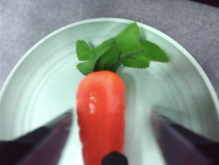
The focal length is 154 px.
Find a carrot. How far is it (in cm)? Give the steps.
Pixel: (101, 110)
Endpoints: (77, 117), (124, 117)
Span in pixels = 124 - 77 = 47 px
Real span ≈ 3.7 cm
Depth = focal length * real span / span in pixels = 154 * 3.7 / 47 = 12.1 cm
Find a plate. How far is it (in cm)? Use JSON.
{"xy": [37, 86], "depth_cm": 17.1}
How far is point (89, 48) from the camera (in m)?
0.148
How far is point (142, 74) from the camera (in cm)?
15.1
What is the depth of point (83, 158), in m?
0.116
